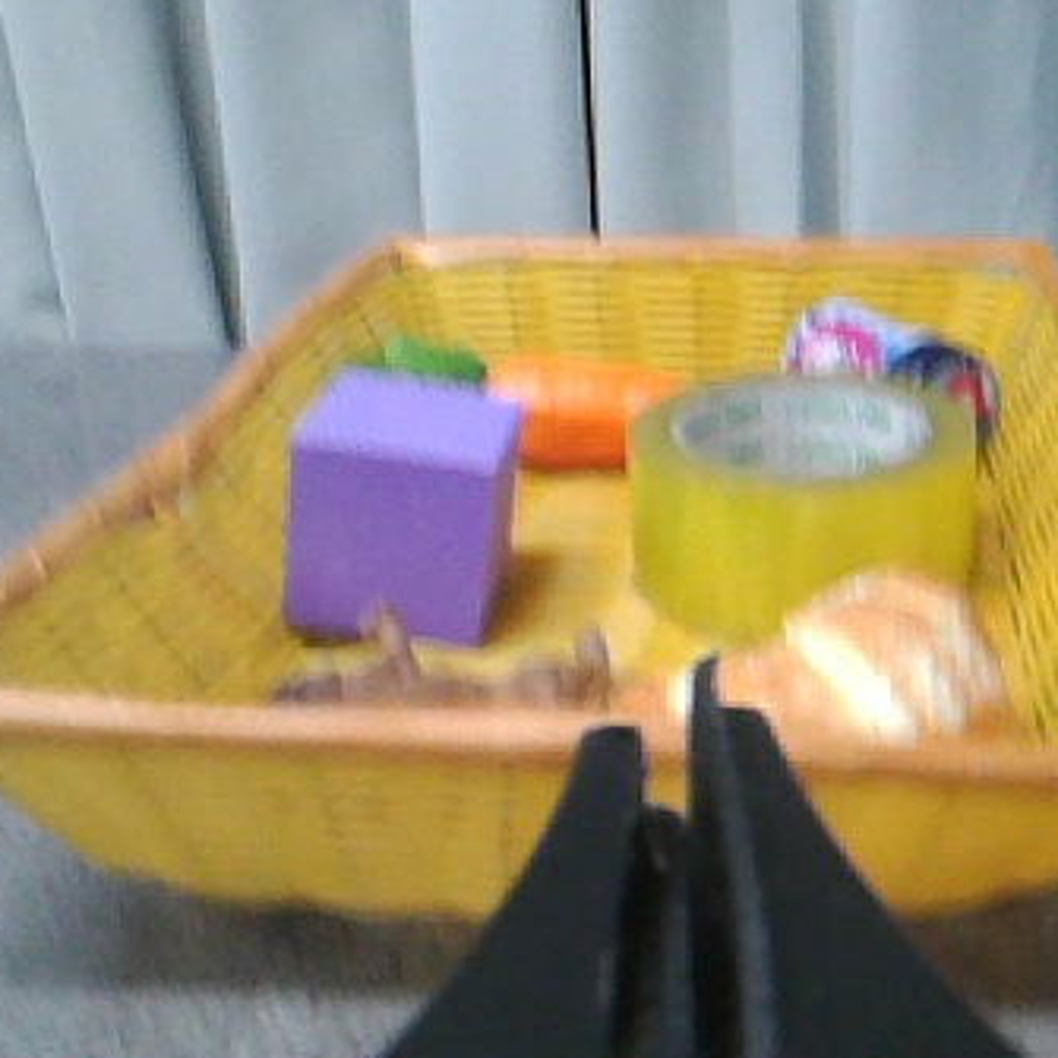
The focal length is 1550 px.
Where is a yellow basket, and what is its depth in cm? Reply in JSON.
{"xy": [102, 671], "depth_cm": 38.3}
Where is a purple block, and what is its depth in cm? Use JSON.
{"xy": [402, 462], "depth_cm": 44.3}
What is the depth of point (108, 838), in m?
0.327
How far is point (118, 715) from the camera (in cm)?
30.0
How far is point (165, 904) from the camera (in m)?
0.362
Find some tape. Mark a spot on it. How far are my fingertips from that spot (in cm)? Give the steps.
Where the fingertips would meet: at (689, 838), depth ≈ 11.7 cm
Tape: at (775, 481), depth ≈ 44.9 cm
Ahead = object depth - fingertip depth = 44.9 - 11.7 = 33.2 cm
Right of the fingertips ≈ 3.3 cm
Down from the fingertips ≈ -1.2 cm
Total distance = √(ahead² + right² + down²) = √(33.2² + 3.3² + (-1.2)²) = 33.4 cm
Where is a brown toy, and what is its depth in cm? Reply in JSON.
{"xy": [390, 683], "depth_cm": 37.5}
